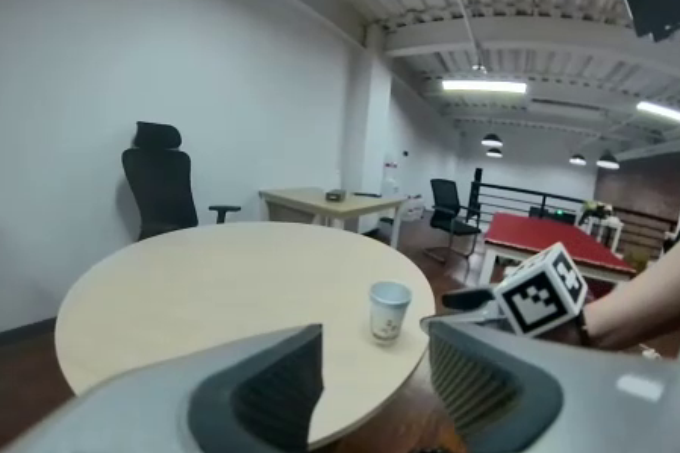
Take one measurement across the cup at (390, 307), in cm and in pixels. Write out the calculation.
True size ≈ 10.3 cm
Opposite edges: (390, 282), (390, 341)
Size in pixels = 341 − 282 = 59 px
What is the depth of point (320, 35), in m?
1.885
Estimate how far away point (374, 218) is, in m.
3.048
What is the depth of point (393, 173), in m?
3.345
